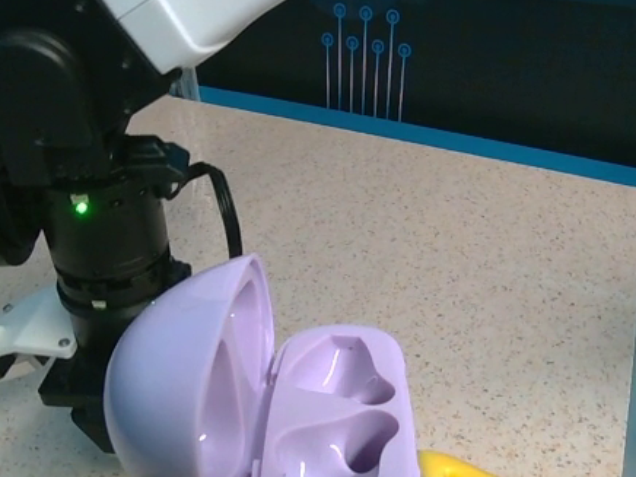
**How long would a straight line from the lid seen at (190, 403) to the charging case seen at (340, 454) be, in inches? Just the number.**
1.0

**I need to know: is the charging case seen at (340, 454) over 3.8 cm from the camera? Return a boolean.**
true

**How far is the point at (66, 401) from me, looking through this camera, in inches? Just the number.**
11.1

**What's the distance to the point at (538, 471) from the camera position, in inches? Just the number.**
13.8

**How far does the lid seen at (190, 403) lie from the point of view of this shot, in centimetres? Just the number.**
5.7

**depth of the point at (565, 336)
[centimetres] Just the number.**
44.6

